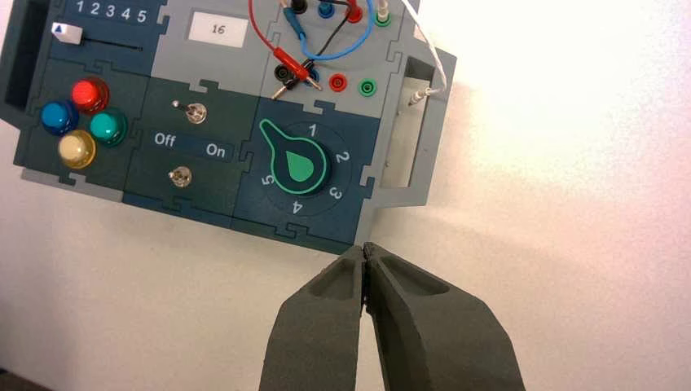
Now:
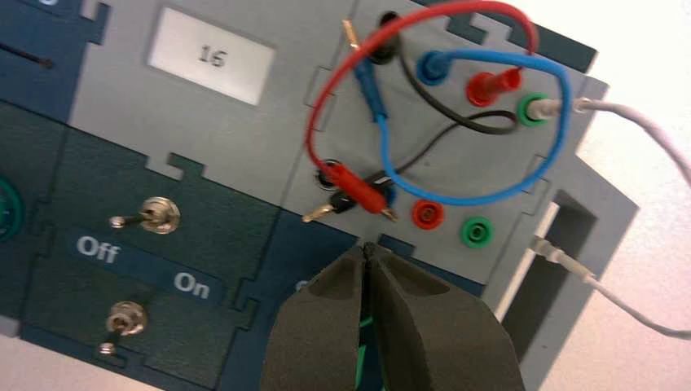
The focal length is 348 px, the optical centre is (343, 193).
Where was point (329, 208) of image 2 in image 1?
[284, 87]
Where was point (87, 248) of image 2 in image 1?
[159, 140]
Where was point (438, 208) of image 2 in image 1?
[343, 77]
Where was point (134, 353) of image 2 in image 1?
[186, 200]
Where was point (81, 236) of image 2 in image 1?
[156, 133]
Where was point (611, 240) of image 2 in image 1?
[446, 78]
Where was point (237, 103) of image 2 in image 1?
[232, 48]
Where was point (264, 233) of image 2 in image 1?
[252, 112]
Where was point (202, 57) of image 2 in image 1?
[213, 30]
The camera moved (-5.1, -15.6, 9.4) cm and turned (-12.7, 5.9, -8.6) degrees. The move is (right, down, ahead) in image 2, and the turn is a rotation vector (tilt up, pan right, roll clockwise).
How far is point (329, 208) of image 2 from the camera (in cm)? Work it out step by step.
Same point in image 1: (284, 87)
Lens distortion: small
Without the rotation = (284, 87) rotated by (12.7, -5.9, 8.6) degrees = (263, -20)
Shift in y = -20 - 208 = -228 px
Pixels from centre = -20 - 193 = -213 px
Depth = (focal length × move down - pixels from centre × move ahead) / shift = (348 × (-15.6) - (-213) × 9.4) / (-228) = (-5428.8 - (-2002.2)) / (-228) = -3426.6 / (-228) = 15.0 cm
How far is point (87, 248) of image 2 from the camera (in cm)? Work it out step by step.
Same point in image 1: (159, 140)
Lens distortion: small
Without the rotation = (159, 140) rotated by (12.7, -5.9, 8.6) degrees = (112, 16)
Shift in y = 16 - 248 = -232 px
Pixels from centre = 16 - 193 = -177 px
Depth = (focal length × move down - pixels from centre × move ahead) / shift = (348 × (-15.6) - (-177) × 9.4) / (-232) = (-5428.8 - (-1663.8)) / (-232) = -3765 / (-232) = 16.2 cm
